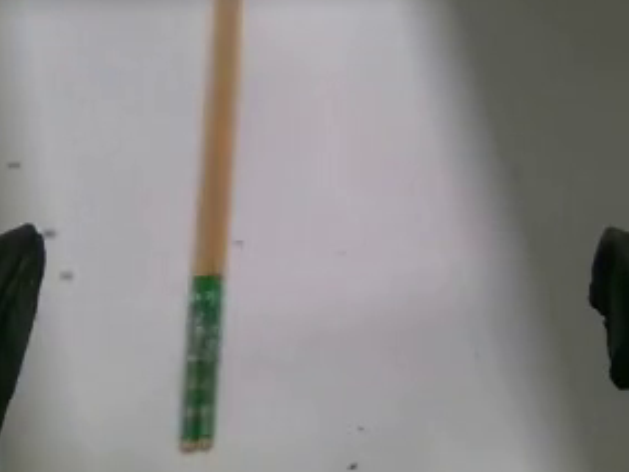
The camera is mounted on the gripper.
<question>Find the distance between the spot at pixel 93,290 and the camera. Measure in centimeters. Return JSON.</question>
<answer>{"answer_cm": 29.7}</answer>
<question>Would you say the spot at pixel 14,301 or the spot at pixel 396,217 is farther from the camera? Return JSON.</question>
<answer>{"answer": "spot at pixel 396,217"}</answer>
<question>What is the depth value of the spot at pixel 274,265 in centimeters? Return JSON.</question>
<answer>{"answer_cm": 32.3}</answer>
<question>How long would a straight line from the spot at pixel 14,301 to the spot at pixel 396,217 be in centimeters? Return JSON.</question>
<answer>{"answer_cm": 25.7}</answer>
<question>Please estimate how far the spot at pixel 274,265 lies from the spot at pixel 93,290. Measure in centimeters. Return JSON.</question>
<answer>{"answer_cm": 8.0}</answer>
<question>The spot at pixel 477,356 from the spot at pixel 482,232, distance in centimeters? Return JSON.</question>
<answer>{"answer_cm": 6.1}</answer>
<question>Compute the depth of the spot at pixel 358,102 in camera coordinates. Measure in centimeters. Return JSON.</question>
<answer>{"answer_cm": 35.9}</answer>
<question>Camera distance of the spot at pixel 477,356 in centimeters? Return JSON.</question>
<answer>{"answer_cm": 33.6}</answer>
